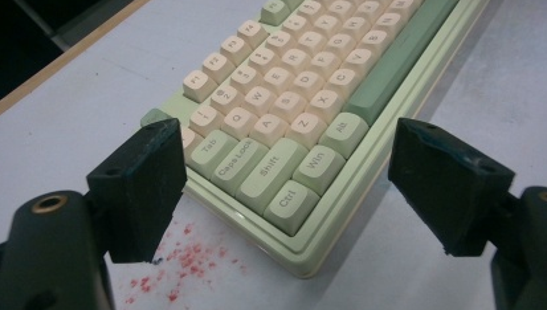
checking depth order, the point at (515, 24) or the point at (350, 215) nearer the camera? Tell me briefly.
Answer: That would be the point at (350, 215).
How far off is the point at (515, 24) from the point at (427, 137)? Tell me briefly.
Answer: Close to 6.8 in.
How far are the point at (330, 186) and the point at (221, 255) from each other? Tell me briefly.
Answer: Somewhere around 2.8 in.
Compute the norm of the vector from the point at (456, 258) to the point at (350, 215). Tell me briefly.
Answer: Around 1.9 in.
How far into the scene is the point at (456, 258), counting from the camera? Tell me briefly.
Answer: That's 4.9 in.
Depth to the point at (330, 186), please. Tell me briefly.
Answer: I'd estimate 5.5 in.
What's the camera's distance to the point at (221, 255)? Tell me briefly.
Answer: Its depth is about 6.1 in.
